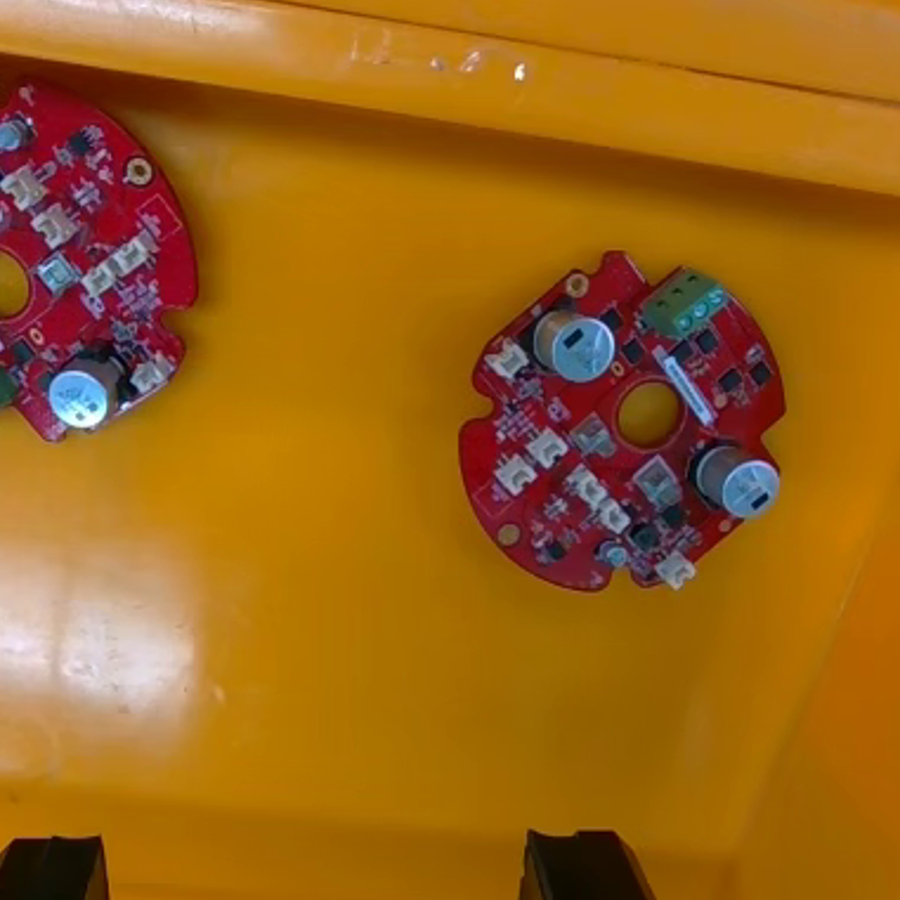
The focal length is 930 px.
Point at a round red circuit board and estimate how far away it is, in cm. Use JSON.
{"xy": [556, 478], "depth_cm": 25.0}
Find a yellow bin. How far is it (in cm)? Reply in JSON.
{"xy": [386, 36], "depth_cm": 16.3}
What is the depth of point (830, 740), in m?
0.28
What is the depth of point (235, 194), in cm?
23.5
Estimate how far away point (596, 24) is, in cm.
16.2
